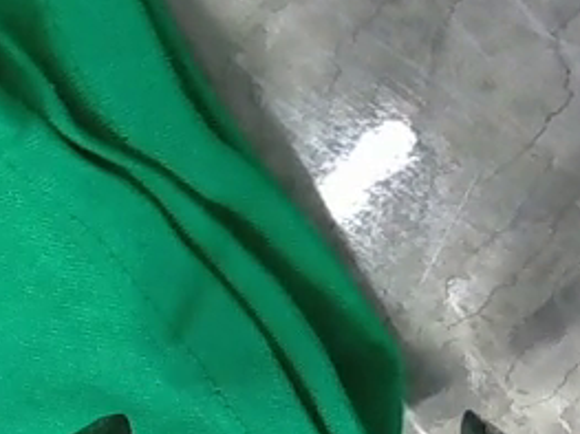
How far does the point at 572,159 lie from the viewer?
0.127m

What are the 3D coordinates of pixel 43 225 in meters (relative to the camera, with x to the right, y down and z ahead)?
(-0.042, 0.002, 0.152)

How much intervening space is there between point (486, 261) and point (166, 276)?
0.055m

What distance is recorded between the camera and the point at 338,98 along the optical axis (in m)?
0.129

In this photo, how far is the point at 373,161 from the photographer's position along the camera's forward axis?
0.441 feet

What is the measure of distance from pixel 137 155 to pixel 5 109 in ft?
0.069

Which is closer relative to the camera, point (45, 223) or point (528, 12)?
point (528, 12)

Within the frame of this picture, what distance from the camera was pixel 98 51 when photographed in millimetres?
130

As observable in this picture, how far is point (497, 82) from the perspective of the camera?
0.401 feet

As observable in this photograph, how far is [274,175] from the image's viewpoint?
0.458ft

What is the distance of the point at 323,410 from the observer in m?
0.161

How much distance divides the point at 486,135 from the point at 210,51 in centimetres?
4.2

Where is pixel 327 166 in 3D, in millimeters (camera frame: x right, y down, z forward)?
(6, -8, 137)

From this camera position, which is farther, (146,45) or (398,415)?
(398,415)

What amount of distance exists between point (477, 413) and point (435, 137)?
61 mm

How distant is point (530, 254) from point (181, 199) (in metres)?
0.056

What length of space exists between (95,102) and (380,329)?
0.060m

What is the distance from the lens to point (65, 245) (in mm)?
154

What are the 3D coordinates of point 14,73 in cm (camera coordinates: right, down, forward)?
(-4.1, -2.1, 13.5)

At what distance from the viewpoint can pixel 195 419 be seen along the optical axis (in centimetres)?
17.0

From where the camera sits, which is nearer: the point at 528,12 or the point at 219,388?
the point at 528,12
